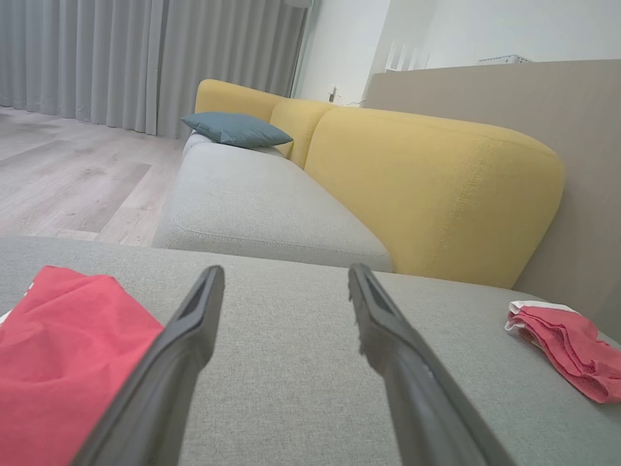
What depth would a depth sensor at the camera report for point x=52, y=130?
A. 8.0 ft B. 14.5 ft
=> A.
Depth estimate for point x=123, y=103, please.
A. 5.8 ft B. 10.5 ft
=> B.
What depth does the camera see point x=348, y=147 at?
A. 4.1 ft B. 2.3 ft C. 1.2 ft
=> A.
